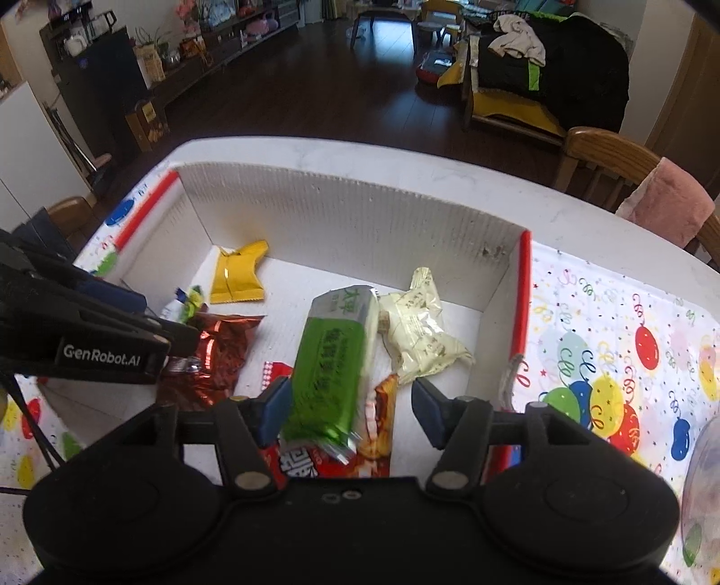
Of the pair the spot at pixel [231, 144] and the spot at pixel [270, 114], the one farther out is the spot at pixel [270, 114].
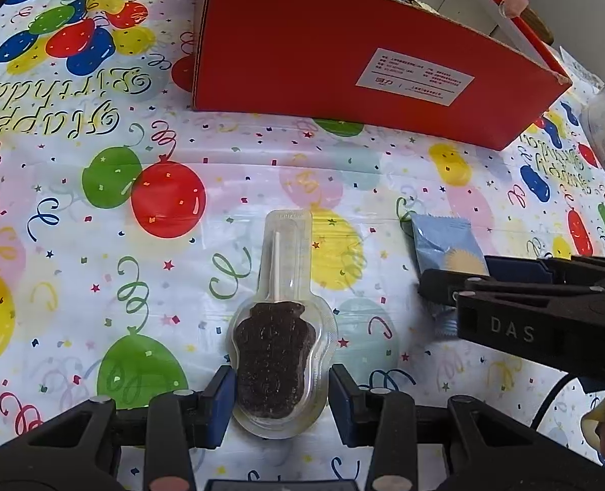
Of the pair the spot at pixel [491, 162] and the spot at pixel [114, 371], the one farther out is the spot at pixel [491, 162].
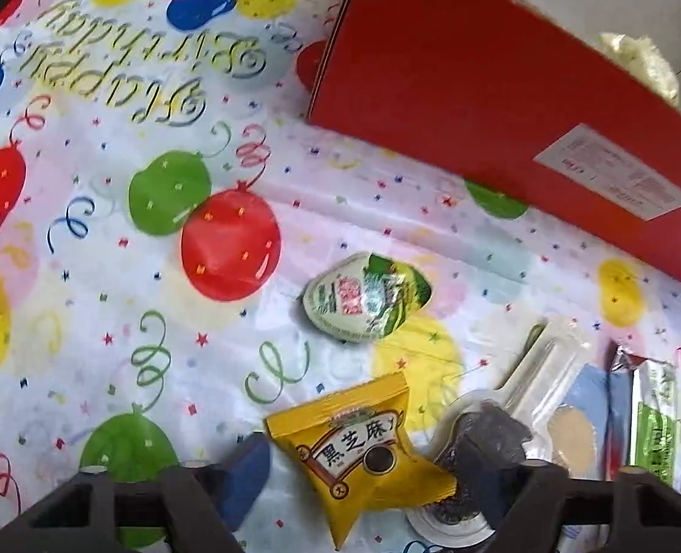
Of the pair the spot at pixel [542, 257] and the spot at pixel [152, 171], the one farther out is the spot at pixel [542, 257].
